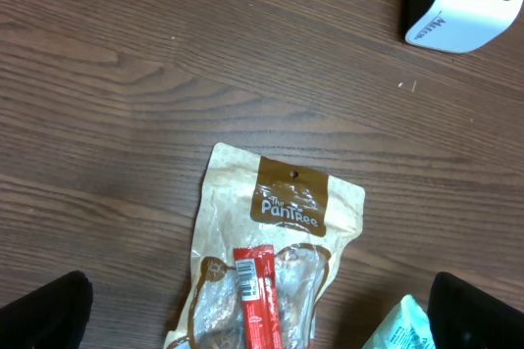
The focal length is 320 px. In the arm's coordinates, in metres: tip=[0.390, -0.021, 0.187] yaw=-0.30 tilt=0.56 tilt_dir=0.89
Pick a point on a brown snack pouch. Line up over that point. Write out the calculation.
Brown snack pouch: at (276, 204)
Going straight down, the gripper lands at: (206, 230)
Gap right in the picture ≈ 0.057 m
Gap up in the picture ≈ 0.023 m
Picture right, in the arm's axes = (cos(yaw), sin(yaw)) = (cos(-0.30), sin(-0.30)) = (0.955, -0.296)
Picture up, in the arm's axes = (-sin(yaw), cos(yaw)) = (0.296, 0.955)
Move = gap right · picture right + gap up · picture up = 0.057 · (0.955, -0.296) + 0.023 · (0.296, 0.955) = (0.061, 0.005) m
Goal = tip + move = (0.390, -0.021) + (0.061, 0.005) = (0.451, -0.016) m
Distance to move = √(0.061² + 0.005²) = 0.061 m
Lined up already (within 0.02 m)? 0.061 ≥ 0.02, so no
